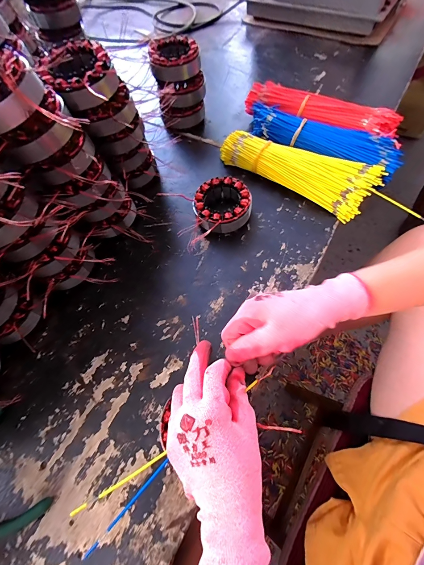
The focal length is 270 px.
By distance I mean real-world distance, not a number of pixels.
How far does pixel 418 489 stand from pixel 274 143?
1.604 ft

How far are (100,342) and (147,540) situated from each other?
217mm

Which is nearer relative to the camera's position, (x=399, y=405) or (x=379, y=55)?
(x=399, y=405)

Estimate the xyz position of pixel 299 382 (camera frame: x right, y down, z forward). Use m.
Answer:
(0.272, 0.311, 0.827)

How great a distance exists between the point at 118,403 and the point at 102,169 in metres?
0.301

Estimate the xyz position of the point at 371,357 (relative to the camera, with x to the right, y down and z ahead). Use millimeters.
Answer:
(506, 239, 845)

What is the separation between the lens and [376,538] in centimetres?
27.0

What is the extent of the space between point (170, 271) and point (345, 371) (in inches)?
28.11

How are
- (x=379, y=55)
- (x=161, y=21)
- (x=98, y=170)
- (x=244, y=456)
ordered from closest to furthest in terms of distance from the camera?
(x=244, y=456) < (x=98, y=170) < (x=379, y=55) < (x=161, y=21)

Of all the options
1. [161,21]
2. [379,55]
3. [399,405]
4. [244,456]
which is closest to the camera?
[244,456]

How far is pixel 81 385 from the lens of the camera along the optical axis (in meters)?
0.336

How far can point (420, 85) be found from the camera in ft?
3.330

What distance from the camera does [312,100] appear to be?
47.2cm

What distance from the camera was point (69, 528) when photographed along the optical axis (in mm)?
272

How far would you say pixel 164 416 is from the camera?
0.278 m

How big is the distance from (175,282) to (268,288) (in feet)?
0.440

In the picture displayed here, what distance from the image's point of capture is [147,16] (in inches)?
29.50

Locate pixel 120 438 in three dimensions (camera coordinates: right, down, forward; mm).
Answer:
(-105, 178, 304)

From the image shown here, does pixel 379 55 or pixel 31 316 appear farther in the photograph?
pixel 379 55

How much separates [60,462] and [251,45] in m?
0.910

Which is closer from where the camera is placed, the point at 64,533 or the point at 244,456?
the point at 244,456

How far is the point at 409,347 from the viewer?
0.401 m

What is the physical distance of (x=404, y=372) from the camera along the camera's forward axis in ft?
1.319
